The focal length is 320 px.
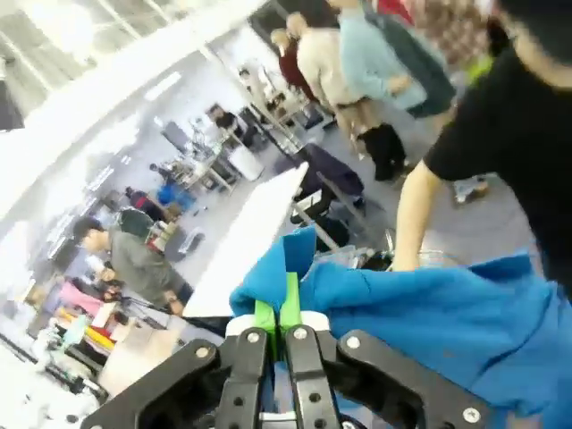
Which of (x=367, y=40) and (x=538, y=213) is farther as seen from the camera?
(x=367, y=40)

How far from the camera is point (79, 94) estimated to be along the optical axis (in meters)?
3.551

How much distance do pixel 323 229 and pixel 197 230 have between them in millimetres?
4162

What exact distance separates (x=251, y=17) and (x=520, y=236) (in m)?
6.887

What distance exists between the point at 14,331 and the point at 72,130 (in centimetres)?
309.2

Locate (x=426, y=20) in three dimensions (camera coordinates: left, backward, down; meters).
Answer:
(-0.833, -1.513, -1.196)

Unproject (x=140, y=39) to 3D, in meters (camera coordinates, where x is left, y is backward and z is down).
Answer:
(2.431, -4.455, -3.084)

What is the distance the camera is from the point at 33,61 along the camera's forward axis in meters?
3.058

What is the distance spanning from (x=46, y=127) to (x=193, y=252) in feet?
10.963

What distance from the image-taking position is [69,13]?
327.8cm

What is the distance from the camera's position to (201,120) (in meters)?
7.075

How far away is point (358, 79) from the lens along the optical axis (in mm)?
1573

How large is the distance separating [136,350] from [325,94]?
8.346 ft

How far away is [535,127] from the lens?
0.419 meters

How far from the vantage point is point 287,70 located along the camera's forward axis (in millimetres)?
3163

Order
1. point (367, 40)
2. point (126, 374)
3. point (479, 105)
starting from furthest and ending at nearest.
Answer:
1. point (126, 374)
2. point (367, 40)
3. point (479, 105)

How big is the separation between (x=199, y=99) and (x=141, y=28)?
2.768 metres

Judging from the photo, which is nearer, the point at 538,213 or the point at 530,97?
the point at 530,97

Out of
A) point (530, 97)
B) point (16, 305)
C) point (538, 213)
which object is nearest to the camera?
point (530, 97)

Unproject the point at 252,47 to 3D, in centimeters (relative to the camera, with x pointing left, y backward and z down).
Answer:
(77.7, -687.7, -415.0)

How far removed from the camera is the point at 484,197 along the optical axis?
1947mm

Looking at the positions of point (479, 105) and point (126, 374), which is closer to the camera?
point (479, 105)

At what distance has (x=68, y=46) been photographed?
3419 millimetres
